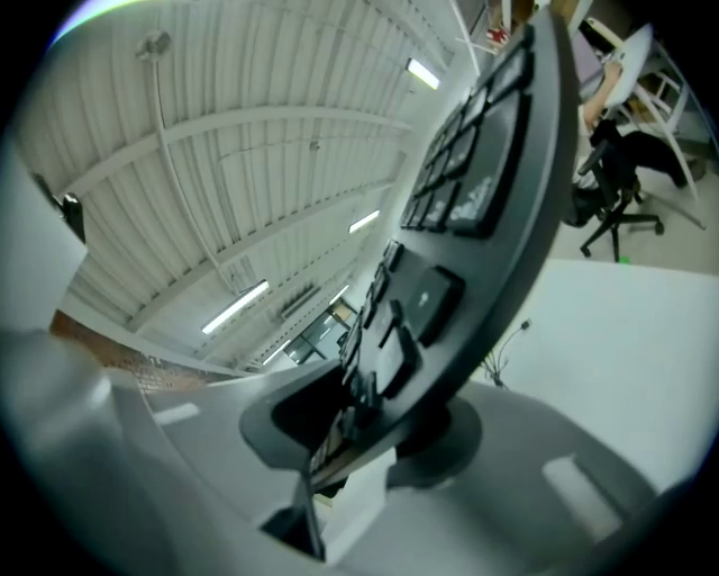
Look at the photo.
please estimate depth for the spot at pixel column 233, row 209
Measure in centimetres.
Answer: 156.4 cm
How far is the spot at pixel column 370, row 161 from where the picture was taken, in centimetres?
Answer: 299.3 cm
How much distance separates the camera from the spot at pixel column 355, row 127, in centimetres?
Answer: 204.5 cm
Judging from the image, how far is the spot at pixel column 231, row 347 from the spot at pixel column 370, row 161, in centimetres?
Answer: 500.3 cm
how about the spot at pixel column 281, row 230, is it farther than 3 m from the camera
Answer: no
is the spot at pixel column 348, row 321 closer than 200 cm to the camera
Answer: no
